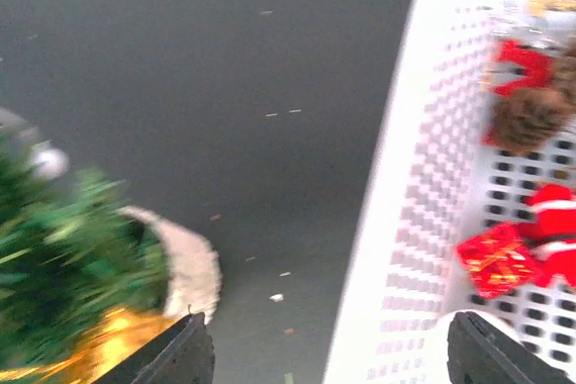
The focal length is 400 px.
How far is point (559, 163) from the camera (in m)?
0.241
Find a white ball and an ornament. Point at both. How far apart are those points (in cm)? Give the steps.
White ball: at (439, 357), depth ~ 22.9 cm
Ornament: at (562, 248), depth ~ 21.0 cm
Gap across the image ~ 8.9 cm
Depth gap = 22.9 - 21.0 = 1.9 cm
Straight-line distance = sqrt(gap across the image**2 + depth gap**2) = sqrt(8.9**2 + 1.9**2) = 9.1 cm
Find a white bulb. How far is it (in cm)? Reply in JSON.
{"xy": [55, 164], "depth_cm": 39.9}
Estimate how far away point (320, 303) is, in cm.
27.8
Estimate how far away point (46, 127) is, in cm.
41.7
